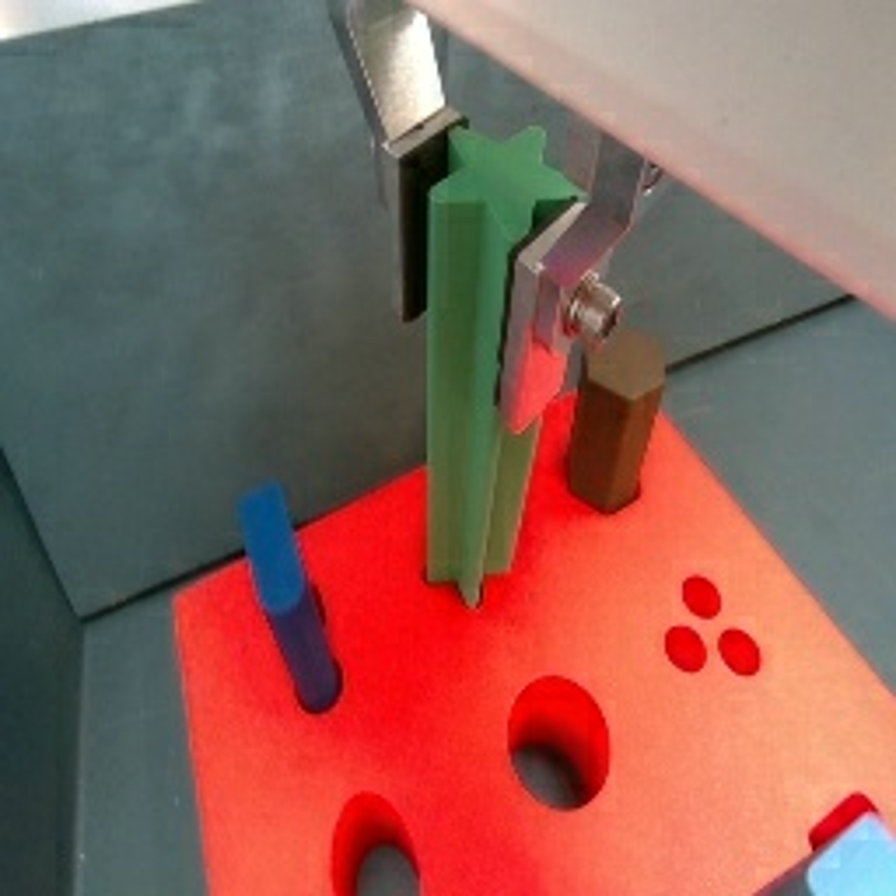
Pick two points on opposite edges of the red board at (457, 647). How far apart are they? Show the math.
Actual size: about 25.8 cm
Opposite edges: (180, 647), (852, 647)
Apparent size = 852 - 180 = 672 px
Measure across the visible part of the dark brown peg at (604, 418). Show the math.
Actual size: about 3.1 cm
Opposite edges: (574, 413), (653, 426)
Apparent size = sqrt((653 - 574)^2 + (426 - 413)^2) = 80 px
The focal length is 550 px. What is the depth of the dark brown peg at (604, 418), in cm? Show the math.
Distance = focal length * actual size / apparent size = 550 * 3.1 / 80 = 21.3 cm
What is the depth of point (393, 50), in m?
0.119
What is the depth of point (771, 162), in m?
0.062
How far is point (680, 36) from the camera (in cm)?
6.3
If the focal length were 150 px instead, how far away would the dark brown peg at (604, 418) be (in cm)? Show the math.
Distance = focal length * actual size / apparent size = 150 * 3.1 / 80 = 5.8 cm
